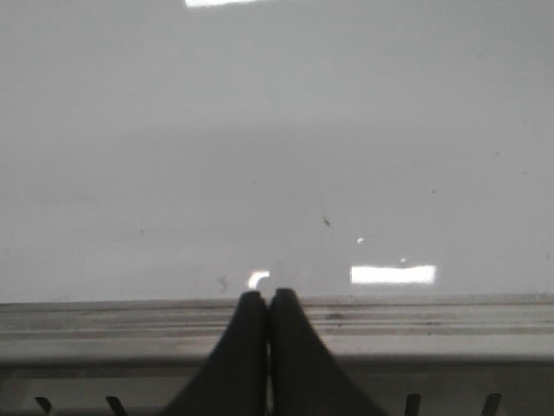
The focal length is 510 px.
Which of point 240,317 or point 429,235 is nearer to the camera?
point 240,317

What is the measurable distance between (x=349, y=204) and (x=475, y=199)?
0.042 metres

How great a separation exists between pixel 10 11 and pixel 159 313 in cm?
12.3

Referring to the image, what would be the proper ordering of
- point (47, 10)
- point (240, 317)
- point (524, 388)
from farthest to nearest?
point (47, 10)
point (524, 388)
point (240, 317)

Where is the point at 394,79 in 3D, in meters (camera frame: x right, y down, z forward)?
(0.040, -0.044, 0.176)

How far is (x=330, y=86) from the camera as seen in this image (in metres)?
0.178

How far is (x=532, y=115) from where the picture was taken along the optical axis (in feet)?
0.559

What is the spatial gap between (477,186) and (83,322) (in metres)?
0.140

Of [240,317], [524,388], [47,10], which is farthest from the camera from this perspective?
[47,10]

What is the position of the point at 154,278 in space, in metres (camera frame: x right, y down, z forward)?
(-0.043, 0.025, 0.182)

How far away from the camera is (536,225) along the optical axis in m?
0.174

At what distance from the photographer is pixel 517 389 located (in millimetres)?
163

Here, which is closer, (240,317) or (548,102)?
(240,317)

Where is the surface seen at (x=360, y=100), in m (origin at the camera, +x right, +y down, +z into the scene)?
(0.029, -0.037, 0.177)

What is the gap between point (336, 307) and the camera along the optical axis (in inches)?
6.53

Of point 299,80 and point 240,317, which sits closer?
point 240,317

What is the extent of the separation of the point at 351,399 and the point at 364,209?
10.9cm

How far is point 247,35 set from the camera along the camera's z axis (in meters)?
0.181

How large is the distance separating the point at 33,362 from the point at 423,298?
12.8 centimetres

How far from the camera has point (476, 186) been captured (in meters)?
0.175

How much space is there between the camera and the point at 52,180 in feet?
0.600

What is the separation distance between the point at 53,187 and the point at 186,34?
7.3 centimetres

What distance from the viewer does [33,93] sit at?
18.4cm
